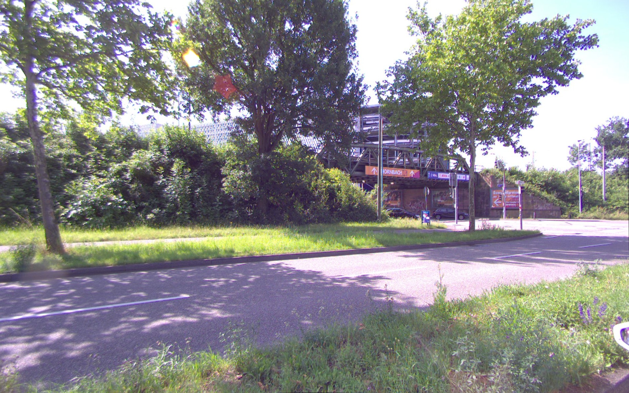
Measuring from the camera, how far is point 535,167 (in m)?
54.1

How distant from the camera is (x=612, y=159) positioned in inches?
2509

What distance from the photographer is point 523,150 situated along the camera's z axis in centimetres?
1957

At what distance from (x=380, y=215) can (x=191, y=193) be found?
1479 centimetres

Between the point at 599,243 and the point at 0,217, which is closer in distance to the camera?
the point at 599,243

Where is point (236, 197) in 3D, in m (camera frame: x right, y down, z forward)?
(-5.79, -0.06, 23.33)

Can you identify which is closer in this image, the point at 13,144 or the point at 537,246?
the point at 537,246

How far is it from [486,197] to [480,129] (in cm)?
3338

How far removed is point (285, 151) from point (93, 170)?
12.8 meters

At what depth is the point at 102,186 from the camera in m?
17.6

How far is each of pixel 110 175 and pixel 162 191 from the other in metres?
3.25

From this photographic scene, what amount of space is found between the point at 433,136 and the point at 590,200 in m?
39.4

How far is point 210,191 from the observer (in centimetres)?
2303

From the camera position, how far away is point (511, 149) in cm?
2007

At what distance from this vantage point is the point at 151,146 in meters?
23.7

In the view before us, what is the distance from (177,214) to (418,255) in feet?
49.7

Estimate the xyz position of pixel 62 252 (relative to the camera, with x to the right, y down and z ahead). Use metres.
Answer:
(-6.41, 1.31, 8.12)

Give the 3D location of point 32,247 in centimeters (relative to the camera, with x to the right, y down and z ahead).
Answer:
(-647, 106, 734)

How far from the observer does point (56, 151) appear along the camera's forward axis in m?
19.1

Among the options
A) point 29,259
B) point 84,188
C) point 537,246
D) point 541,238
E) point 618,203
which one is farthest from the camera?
point 618,203

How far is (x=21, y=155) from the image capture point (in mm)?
18675

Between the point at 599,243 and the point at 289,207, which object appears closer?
the point at 599,243

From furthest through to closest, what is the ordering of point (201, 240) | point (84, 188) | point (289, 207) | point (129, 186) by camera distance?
point (289, 207)
point (129, 186)
point (84, 188)
point (201, 240)
